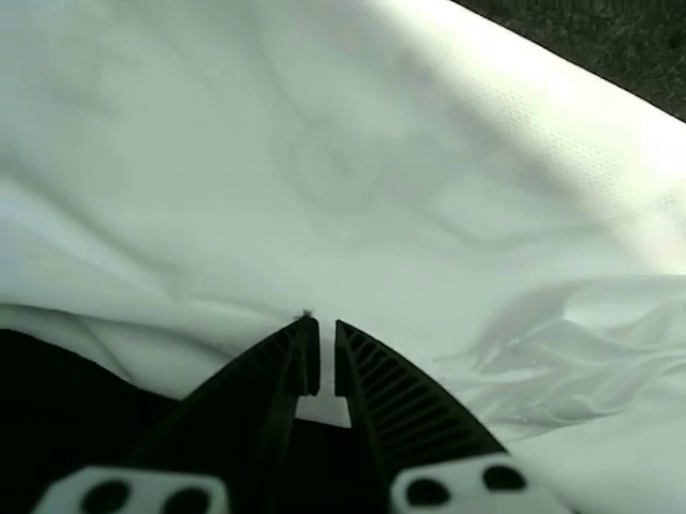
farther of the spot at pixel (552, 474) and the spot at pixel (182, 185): spot at pixel (552, 474)
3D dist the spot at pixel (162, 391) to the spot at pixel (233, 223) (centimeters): 6.2
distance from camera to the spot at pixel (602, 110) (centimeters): 14.2
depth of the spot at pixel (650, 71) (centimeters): 14.3
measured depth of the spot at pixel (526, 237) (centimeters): 14.4
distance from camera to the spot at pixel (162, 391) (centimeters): 15.9
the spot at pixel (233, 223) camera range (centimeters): 14.5
